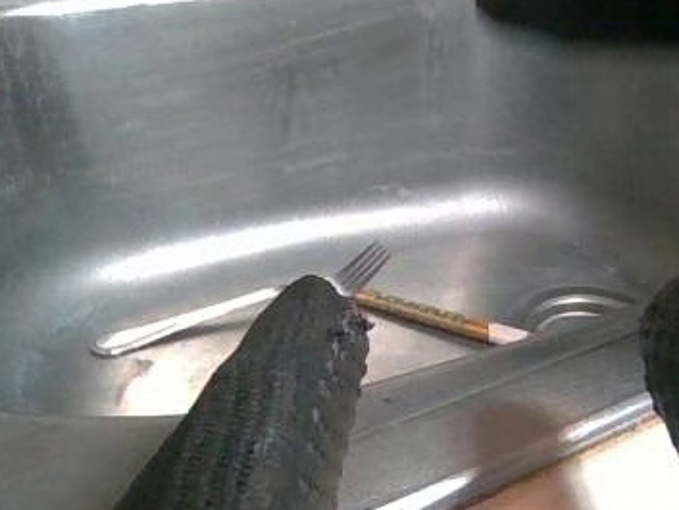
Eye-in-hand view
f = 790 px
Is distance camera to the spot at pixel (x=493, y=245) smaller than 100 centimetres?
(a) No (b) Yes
(b)
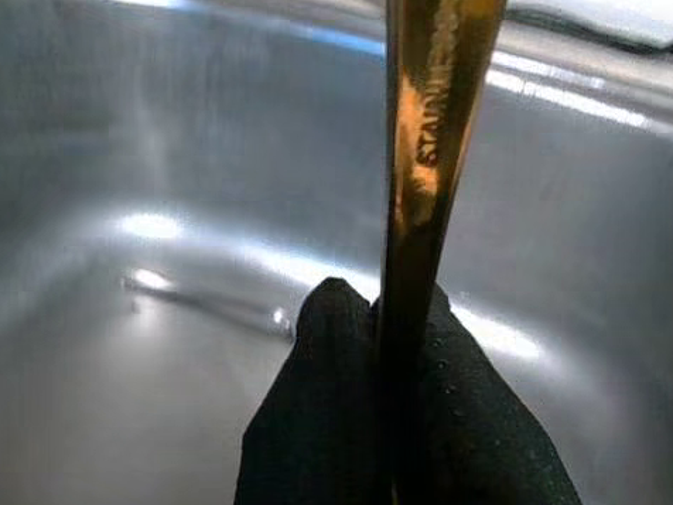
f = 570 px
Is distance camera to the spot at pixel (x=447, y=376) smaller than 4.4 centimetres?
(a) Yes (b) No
(b)
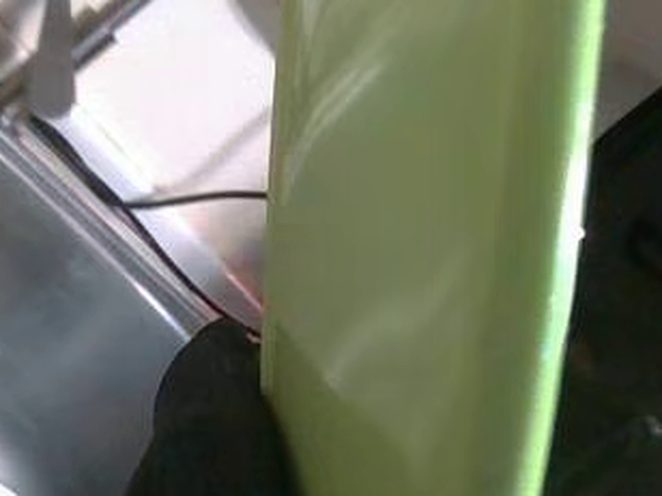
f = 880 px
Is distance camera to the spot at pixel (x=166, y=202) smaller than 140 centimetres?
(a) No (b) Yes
(b)
